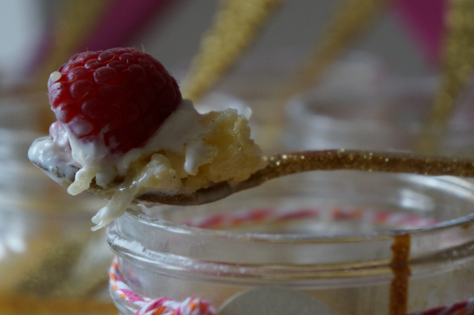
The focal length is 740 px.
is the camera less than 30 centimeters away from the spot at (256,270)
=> yes
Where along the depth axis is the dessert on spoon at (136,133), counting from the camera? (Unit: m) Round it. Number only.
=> 0.12
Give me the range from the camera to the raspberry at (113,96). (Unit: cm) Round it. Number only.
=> 12
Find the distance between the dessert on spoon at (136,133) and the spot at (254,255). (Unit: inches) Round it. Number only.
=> 1
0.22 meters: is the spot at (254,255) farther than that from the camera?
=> no
